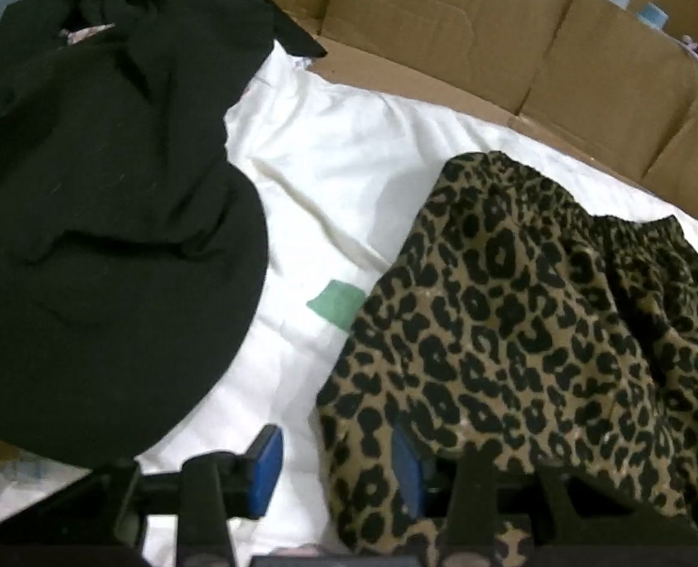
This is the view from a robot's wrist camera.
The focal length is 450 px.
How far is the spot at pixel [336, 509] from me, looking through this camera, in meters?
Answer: Roughly 0.218 m.
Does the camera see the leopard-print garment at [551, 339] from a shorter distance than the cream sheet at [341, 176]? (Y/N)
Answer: Y
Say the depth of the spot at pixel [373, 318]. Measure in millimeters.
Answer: About 276 mm from the camera.
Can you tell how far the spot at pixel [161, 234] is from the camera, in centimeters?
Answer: Looks like 23.4 cm.
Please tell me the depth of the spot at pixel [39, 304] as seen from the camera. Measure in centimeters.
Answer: Approximately 18.4 cm.
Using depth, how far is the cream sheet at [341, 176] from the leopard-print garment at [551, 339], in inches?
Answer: Roughly 8.2 in.
